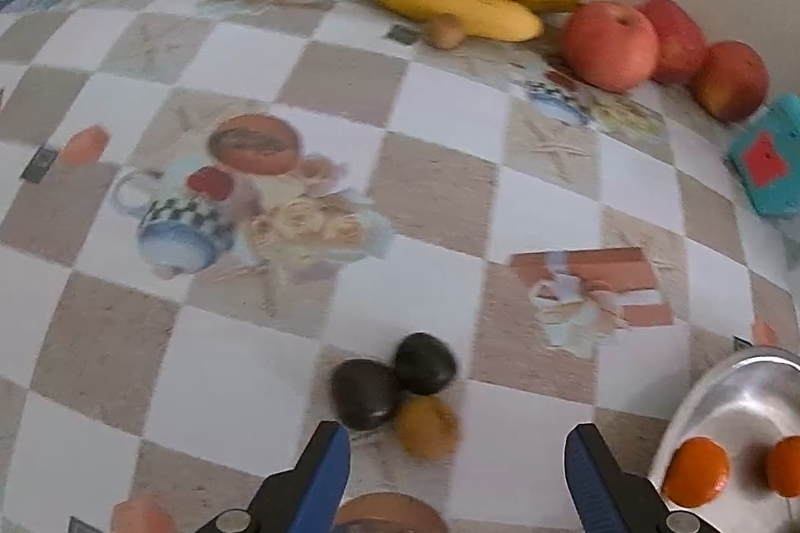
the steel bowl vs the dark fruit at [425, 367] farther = steel bowl
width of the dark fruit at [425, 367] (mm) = 25
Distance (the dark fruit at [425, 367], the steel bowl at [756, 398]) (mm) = 213
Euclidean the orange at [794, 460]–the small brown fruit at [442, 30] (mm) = 346
